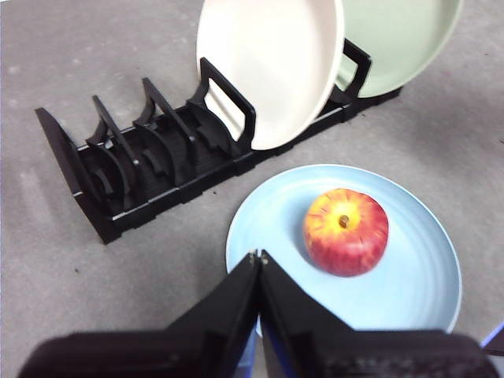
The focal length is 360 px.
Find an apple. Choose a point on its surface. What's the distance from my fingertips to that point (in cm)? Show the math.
Where the fingertips would meet: pixel (257, 261), depth ≈ 13.3 cm
Apple: pixel (346, 231), depth ≈ 28.6 cm
Forward = object depth - fingertip depth = 28.6 - 13.3 = 15.3 cm
Right of the fingertips ≈ 7.1 cm
Down from the fingertips ≈ 0.6 cm
Straight-line distance = √(forward² + right² + down²) = √(15.3² + 7.1² + 0.6²) = 16.9 cm
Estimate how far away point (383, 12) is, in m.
0.432
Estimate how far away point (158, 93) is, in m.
0.365
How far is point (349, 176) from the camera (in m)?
0.378
